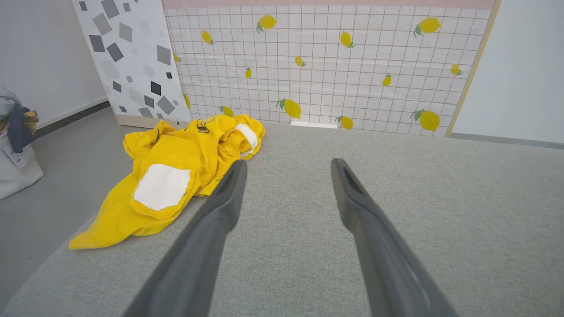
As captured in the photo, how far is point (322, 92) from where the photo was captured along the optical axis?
3.064ft

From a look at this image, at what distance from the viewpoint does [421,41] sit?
753mm

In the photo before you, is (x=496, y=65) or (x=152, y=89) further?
(x=152, y=89)

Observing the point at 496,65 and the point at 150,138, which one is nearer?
the point at 150,138

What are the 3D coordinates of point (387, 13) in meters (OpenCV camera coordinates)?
(0.375, -0.478, 0.737)

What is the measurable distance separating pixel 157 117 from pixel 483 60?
63.63 inches

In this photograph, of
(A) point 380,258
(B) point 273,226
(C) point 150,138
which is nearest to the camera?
(A) point 380,258

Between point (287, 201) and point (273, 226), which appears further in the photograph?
point (287, 201)

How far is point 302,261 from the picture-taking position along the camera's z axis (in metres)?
0.221

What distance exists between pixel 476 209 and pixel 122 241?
0.440 meters

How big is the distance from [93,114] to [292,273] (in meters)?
1.964

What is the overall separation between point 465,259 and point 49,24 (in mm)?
1978

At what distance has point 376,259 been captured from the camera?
0.062 m

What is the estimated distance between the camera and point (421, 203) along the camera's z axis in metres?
0.275

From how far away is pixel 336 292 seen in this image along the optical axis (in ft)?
0.643

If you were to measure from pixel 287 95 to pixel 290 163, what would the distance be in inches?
26.54

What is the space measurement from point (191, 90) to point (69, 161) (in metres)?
0.721

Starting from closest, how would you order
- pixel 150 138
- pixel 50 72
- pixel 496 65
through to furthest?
pixel 150 138 < pixel 496 65 < pixel 50 72

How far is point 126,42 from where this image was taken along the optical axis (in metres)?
1.020

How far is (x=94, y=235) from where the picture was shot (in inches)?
9.91

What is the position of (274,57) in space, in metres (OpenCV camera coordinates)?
(-0.024, -0.394, 0.904)

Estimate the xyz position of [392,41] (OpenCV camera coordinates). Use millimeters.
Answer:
(411, -400, 775)

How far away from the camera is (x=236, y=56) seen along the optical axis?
0.941 meters
